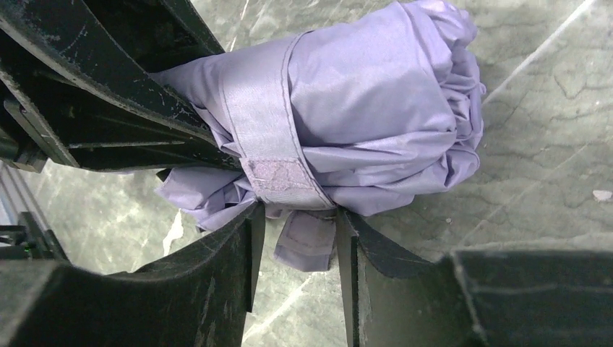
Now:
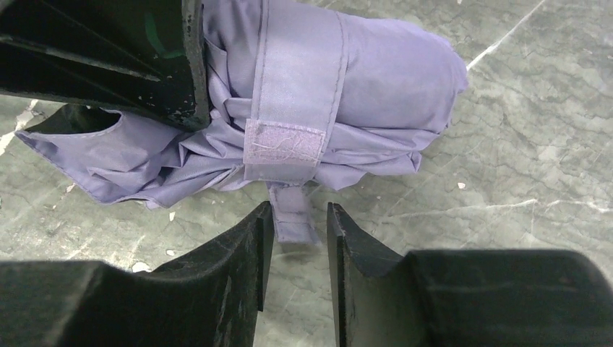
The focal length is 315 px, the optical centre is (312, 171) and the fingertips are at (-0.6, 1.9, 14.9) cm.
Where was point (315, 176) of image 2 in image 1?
[333, 201]
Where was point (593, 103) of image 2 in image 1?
out of view
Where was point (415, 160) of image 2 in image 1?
[456, 169]
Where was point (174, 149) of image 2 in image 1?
[234, 188]
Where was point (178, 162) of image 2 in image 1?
[237, 198]
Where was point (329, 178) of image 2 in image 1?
[357, 202]
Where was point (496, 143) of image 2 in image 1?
out of view
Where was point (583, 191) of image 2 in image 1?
out of view
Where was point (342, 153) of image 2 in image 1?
[360, 173]
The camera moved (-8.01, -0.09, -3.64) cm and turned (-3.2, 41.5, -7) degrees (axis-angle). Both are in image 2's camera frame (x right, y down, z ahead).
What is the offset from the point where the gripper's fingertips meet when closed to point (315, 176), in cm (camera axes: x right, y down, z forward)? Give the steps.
Match in image 1: (333, 201)
Lens distortion: small
Corrected for the turn = (333, 201) rotated by (3.2, -41.5, 7) degrees = (66, 174)
Parallax in x = 66 − 315 = -249 px
Pixels from centre = 66 − 312 = -246 px
Depth = (focal length × move right − pixels from centre × move ahead) ÷ parallax = (315 × (-8.01) − (-246) × (-3.64)) ÷ (-249) = (-2523.15 − 895.44) ÷ (-249) = -3418.59 ÷ (-249) = 13.7 cm
Right of the camera = (x − centre x) × depth ÷ focal length = (315 − 312) × 13.7 ÷ 315 = 0.1 cm
Down from the camera = (y − centre y) × depth ÷ focal length = (176 − 171) × 13.7 ÷ 315 = 0.2 cm
From the fingertips = (right, down, depth) − fingertips = (0.1, 0.2, 13.7) − (-0.6, 1.9, 14.9) = (0.7, -1.7, -1.2) cm
Between the fingers? no
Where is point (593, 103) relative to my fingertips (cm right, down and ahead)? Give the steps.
Match in image 1: out of view, so can't triangulate
Estimated depth ≈ 18.7 cm
Right of the camera ≈ 17.0 cm
Down from the camera ≈ -4.2 cm
From the fingertips = (right, down, depth) − fingertips = (17.0, -4.2, 18.7) − (-0.6, 1.9, 14.9) = (17.6, -6.1, 3.8) cm
Between the fingers? no
